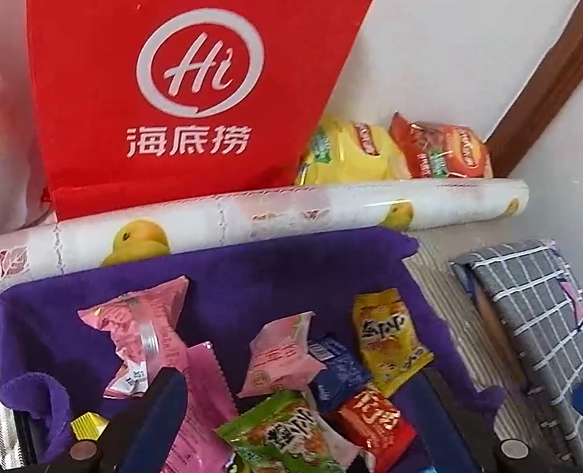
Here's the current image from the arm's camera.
> How far off is the spot at (59, 361) from whoever took this picture?
[A] 127 mm
[B] 217 mm
[C] 373 mm
[D] 74 mm
[B] 217 mm
> Next, the distance between the spot at (264, 113) and the spot at (554, 448).
[A] 435 mm
[B] 652 mm
[A] 435 mm
> What's the camera's distance to the spot at (197, 19)?
[A] 108 mm
[B] 59 mm
[C] 199 mm
[C] 199 mm
> please estimate depth for the spot at (209, 331)
[A] 274 mm
[B] 131 mm
[A] 274 mm
> Give the depth of the spot at (554, 448) relative to the camera.
[A] 282 mm
[B] 583 mm
[C] 137 mm
[D] 1205 mm
[A] 282 mm
